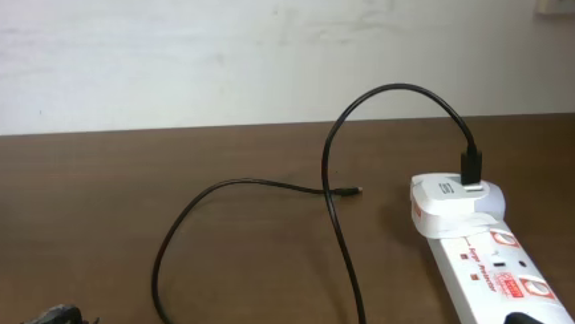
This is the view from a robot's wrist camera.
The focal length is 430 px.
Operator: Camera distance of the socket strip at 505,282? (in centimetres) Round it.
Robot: About 30 cm.
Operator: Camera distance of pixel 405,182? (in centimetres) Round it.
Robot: About 48 cm.
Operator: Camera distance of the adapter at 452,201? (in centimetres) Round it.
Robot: About 34 cm.
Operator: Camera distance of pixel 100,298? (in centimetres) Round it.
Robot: About 34 cm.
